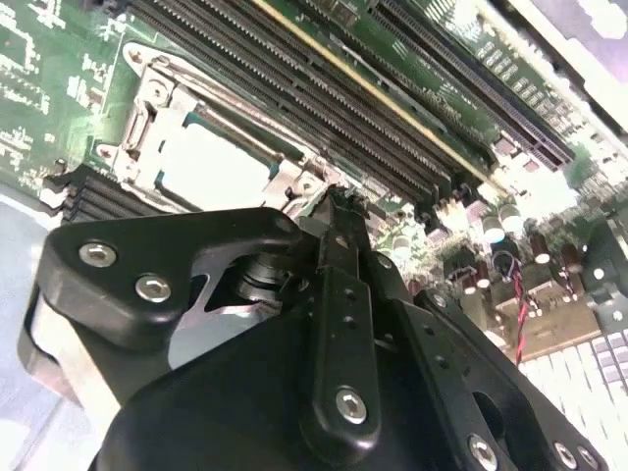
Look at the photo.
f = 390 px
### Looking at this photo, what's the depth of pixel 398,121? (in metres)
0.141 m.

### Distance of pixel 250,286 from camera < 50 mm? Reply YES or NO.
NO.

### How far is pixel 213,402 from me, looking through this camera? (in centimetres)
6.0 cm.

